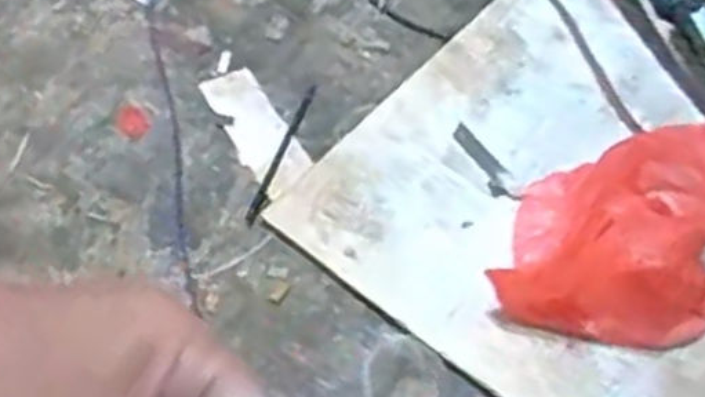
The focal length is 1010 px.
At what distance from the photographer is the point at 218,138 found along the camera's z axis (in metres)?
1.037

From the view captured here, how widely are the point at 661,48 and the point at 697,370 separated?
1.222 feet

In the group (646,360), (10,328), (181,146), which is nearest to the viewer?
(10,328)

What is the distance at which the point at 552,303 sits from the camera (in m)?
0.918

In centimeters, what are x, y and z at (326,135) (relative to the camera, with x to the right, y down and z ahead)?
(-2.7, -6.5, 103.9)

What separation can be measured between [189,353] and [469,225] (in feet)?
2.276

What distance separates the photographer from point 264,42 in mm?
1126

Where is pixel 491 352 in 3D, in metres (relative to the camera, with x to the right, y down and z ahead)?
(0.122, 0.136, 0.906)

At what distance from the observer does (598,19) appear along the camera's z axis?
1.143 metres

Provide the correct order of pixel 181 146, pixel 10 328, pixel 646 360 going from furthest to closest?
pixel 181 146
pixel 646 360
pixel 10 328

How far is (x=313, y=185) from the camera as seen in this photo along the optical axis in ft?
3.247

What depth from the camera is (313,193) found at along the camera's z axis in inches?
38.67

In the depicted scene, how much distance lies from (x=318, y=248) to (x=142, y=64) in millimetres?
309

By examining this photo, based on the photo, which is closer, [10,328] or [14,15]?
[10,328]

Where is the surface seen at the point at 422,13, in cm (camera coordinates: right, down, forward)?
(8.1, -21.3, 115.6)

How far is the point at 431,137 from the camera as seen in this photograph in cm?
103.5

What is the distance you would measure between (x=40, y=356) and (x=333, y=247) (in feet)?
2.245

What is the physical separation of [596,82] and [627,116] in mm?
51

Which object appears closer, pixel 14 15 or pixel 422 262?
pixel 422 262

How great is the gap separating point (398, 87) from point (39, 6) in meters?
0.430

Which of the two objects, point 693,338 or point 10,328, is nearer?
point 10,328

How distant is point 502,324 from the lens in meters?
0.918

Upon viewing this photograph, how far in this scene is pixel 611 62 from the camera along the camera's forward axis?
1.103 m
